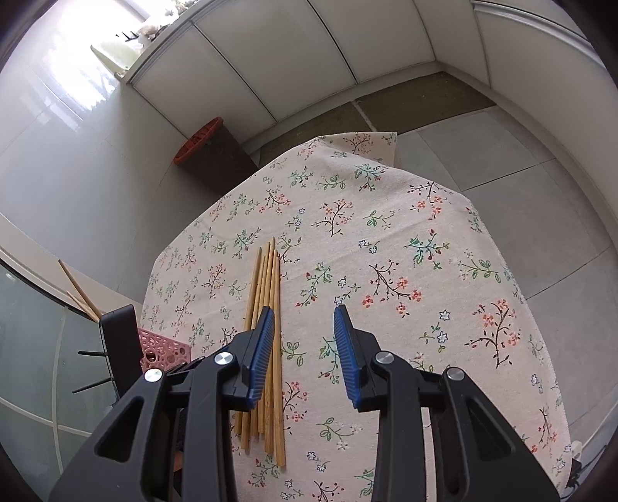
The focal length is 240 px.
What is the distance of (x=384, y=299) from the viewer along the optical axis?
0.20 m

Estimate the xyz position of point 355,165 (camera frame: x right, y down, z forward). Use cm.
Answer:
(6.7, -12.0, 29.3)

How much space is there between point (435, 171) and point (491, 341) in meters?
0.54

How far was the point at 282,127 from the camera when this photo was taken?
988mm

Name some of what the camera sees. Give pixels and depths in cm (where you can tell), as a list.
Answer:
- chopsticks [277, 312]
- basket [164, 350]: 26.5 cm

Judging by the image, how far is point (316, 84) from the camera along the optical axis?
0.81 m

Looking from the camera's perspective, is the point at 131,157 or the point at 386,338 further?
the point at 131,157

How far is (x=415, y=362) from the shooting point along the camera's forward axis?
0.538 feet

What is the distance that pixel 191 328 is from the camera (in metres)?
0.33

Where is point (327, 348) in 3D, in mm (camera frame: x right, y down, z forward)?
(22, 85, 210)

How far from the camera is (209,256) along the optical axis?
1.233 ft

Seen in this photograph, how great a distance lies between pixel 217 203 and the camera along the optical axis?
0.43m

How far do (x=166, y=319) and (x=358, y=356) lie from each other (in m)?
0.41

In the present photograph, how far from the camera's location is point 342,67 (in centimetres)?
74.1

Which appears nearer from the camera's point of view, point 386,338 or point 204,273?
point 386,338

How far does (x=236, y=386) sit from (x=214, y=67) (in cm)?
107.3

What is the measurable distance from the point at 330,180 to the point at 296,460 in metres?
0.33

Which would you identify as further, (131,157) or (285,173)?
(131,157)
